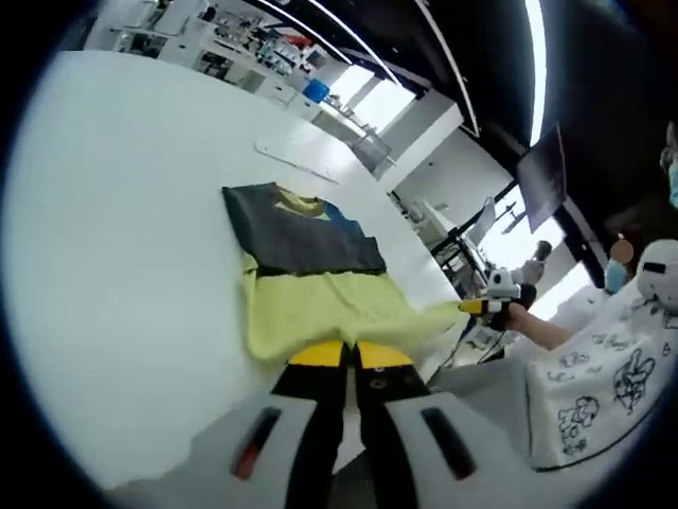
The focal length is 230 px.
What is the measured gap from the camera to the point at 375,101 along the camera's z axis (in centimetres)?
549.2

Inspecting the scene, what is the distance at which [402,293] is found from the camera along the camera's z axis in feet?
1.584

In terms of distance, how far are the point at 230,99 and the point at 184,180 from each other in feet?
1.844

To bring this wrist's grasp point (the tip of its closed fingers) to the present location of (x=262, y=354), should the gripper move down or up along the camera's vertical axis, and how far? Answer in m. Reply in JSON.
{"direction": "down", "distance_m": 0.054}

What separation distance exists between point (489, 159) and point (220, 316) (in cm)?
570.5

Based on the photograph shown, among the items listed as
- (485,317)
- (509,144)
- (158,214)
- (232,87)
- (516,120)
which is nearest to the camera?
(158,214)

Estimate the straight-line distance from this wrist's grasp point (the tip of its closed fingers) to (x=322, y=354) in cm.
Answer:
2.7

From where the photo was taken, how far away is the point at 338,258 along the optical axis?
1.275 ft

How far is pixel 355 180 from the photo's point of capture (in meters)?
0.854

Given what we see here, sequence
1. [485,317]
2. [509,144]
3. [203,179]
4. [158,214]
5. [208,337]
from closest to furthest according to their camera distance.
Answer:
[208,337] → [158,214] → [203,179] → [485,317] → [509,144]

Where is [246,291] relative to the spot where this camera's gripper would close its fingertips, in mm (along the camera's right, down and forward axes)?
(-110, -3, 101)

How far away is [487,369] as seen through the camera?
316 millimetres

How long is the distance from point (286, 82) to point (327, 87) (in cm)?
52.8

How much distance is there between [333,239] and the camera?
422mm

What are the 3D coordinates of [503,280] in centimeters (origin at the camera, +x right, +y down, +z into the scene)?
(35.8, 7.6, 42.0)

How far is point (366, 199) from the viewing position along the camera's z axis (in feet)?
2.547

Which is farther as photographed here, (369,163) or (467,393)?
(369,163)

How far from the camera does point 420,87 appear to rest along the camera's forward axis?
14.770 ft

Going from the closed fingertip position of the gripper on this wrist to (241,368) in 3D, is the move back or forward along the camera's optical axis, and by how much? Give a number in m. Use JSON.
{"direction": "forward", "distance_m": 0.043}

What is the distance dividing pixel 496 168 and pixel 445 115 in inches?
68.21

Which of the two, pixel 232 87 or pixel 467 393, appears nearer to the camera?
pixel 467 393

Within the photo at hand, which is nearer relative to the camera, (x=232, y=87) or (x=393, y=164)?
(x=232, y=87)

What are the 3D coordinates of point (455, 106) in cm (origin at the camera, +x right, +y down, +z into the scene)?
(222.4, -293.7, 357.6)

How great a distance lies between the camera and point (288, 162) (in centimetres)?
53.3

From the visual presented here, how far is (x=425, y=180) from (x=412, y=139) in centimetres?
132.4

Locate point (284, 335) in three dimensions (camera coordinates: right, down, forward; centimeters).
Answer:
(-6.9, 9.5, 22.0)

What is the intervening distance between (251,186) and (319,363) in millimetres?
343
